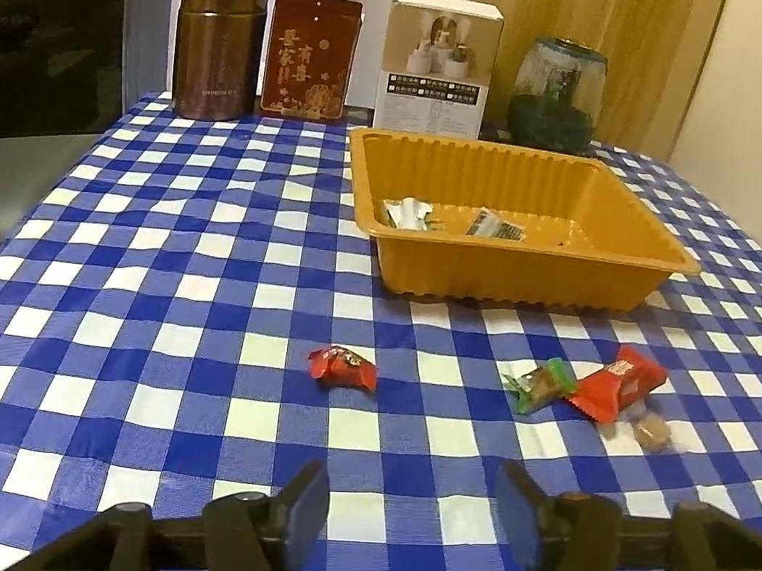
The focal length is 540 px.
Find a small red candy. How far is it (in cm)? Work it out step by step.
Pixel: (342, 365)
Opposite edges: (310, 362), (376, 372)
Size in pixels = sqrt((376 - 310)^2 + (372 - 362)^2) = 67 px
True size: about 4.0 cm
Distance = focal length * true size / size in pixels = 540 * 4.0 / 67 = 32.2 cm
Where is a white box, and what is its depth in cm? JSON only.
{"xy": [441, 67], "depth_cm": 59.2}
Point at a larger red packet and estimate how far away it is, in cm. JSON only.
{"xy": [619, 381], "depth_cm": 32.3}
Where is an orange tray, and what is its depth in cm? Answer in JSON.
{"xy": [603, 171], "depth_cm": 52.8}
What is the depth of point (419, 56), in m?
0.581
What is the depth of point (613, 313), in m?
0.438
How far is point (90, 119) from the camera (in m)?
0.738
